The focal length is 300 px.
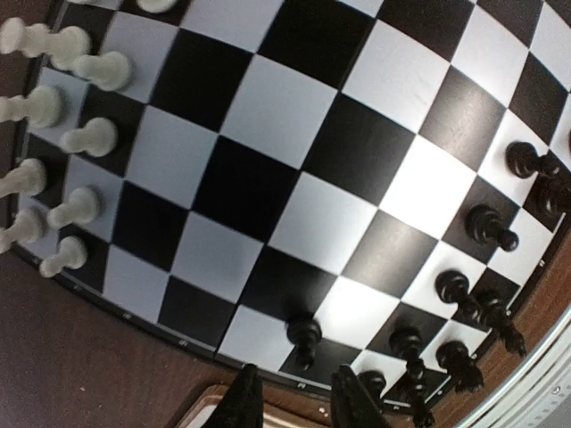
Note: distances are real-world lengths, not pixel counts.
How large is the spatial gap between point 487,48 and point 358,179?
0.078 metres

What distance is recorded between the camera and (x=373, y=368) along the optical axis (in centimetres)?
13.8

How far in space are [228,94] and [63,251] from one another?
10.1cm

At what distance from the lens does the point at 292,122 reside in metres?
0.101

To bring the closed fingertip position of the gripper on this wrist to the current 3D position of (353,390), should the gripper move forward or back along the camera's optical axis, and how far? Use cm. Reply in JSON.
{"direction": "back", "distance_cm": 1.9}

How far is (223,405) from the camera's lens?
67 mm

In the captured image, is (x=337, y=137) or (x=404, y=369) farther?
(x=404, y=369)

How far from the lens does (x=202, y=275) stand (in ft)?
0.398

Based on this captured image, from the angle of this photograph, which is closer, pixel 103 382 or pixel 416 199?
pixel 416 199

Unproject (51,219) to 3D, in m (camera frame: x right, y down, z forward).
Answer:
(-0.093, -0.001, 0.090)

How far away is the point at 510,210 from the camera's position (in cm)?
11.0

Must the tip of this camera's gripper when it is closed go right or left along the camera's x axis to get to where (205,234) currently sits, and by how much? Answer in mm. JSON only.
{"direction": "left", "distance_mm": 36}

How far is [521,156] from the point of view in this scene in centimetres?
9.6

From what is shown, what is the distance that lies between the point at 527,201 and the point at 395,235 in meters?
0.068

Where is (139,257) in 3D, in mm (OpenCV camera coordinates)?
(-67, 15, 119)

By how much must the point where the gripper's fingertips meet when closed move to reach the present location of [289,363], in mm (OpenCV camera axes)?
(-3, 16, 44)

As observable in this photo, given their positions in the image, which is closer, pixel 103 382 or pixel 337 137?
pixel 337 137

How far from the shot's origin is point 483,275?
4.72 inches

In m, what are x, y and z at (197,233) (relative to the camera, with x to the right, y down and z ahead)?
(-0.038, 0.004, 0.115)

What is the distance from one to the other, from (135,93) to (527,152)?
157mm

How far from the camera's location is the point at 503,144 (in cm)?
10.0

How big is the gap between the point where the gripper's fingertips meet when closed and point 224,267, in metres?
0.053

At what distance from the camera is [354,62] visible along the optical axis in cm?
9.4

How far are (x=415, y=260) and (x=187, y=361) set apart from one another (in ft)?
0.456

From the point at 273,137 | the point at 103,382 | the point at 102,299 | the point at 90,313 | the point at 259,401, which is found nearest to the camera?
the point at 259,401

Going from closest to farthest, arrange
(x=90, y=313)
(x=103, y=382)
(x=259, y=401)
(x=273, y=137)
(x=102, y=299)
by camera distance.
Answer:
(x=259, y=401) < (x=273, y=137) < (x=102, y=299) < (x=90, y=313) < (x=103, y=382)
